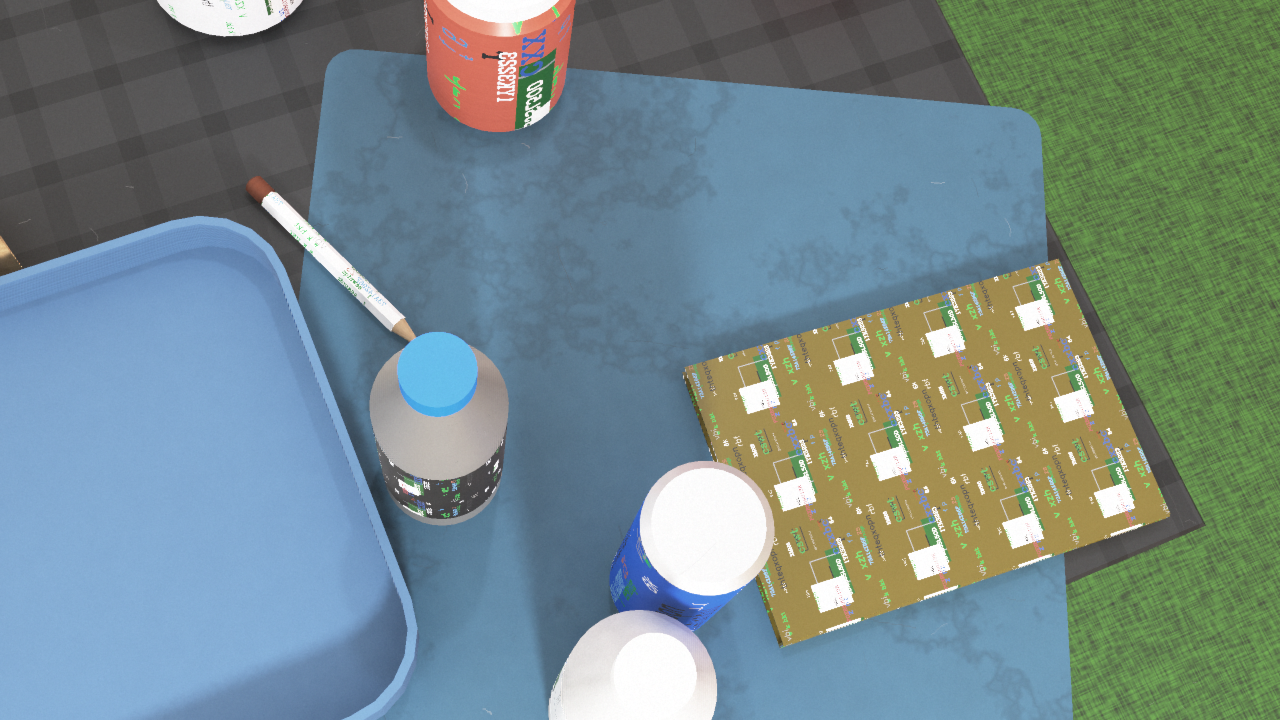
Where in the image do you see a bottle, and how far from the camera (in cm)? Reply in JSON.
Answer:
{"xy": [636, 672], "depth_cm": 52.9}

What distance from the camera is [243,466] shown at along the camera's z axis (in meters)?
0.687

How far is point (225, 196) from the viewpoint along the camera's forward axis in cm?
73.1

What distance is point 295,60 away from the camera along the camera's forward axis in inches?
29.84

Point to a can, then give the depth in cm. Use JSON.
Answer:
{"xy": [693, 543], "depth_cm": 56.6}

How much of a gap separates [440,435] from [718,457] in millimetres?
176

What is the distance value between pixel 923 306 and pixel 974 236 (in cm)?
5.6

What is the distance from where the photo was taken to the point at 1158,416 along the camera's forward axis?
1557mm

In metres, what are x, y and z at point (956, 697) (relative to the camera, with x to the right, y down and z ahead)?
(0.149, 0.159, 0.694)

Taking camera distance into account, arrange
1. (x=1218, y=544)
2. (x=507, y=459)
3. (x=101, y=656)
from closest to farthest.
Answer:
(x=101, y=656)
(x=507, y=459)
(x=1218, y=544)

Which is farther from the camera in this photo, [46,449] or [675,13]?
[675,13]

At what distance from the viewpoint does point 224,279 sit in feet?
2.341

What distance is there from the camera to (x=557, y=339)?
727 millimetres

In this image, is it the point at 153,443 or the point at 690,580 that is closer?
the point at 690,580

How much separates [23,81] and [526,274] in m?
0.270

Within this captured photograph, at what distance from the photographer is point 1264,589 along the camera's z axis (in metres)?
1.511

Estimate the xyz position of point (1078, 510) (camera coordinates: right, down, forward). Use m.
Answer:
(0.214, 0.074, 0.720)

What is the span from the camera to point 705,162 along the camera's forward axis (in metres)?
0.766

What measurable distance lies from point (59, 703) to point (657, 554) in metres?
0.284
